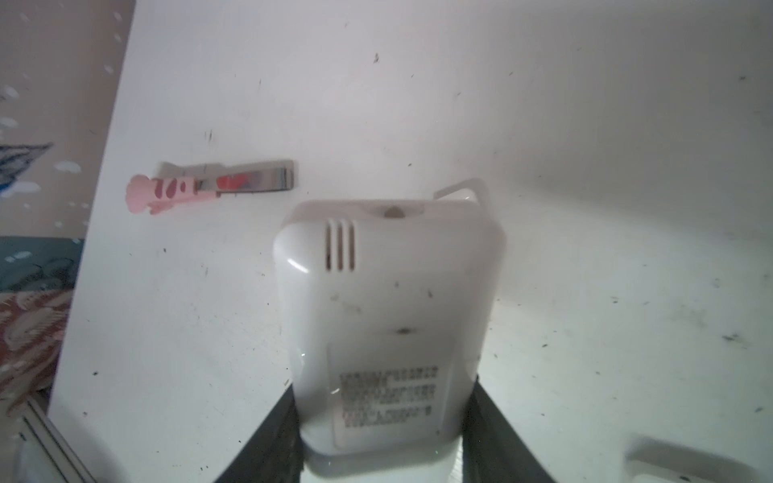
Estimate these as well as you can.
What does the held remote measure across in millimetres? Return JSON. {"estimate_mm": 51}
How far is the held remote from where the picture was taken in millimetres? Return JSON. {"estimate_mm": 60}
